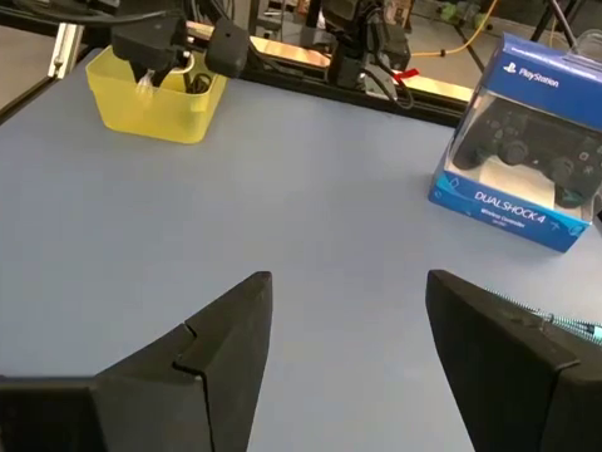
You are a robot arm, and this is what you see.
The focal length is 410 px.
Of the two, the surface at (553, 337) and the surface at (374, 210), which one is farther back? Use a full sentence. Of the surface at (553, 337) and the surface at (374, 210), the one with the larger depth is the surface at (374, 210).
How far from the surface at (480, 299) is the yellow bin at (154, 93)? Round it. Use a full sentence. A string stretched from the yellow bin at (154, 93) to the surface at (480, 299) would measure 41 centimetres.
I'd like to know which is nearer the camera: the surface at (480, 299) or the yellow bin at (154, 93). Use a full sentence. When the surface at (480, 299) and the yellow bin at (154, 93) are compared by distance to the camera, the closer is the surface at (480, 299).
camera to the surface at (296, 173) distance pls
Round it. Use a full sentence. The surface at (296, 173) has a depth from the camera of 47 centimetres.
What depth does the camera see the surface at (417, 383) at? Round it. Use a full sentence. The range from the camera to the surface at (417, 383) is 30 centimetres.
How do the surface at (57, 242) and the surface at (521, 129) compare, which is closer to the camera? Use a full sentence. Comparing the surface at (57, 242) with the surface at (521, 129), the nearer to the camera is the surface at (57, 242).
For the log: distance between the surface at (57, 242) and the surface at (521, 129)? Round it. Use a full sentence. The 3D distance between the surface at (57, 242) and the surface at (521, 129) comes to 44 centimetres.
How far from the surface at (296, 173) is the surface at (417, 383)? Round it. Use a full sentence. The actual distance between the surface at (417, 383) and the surface at (296, 173) is close to 26 centimetres.
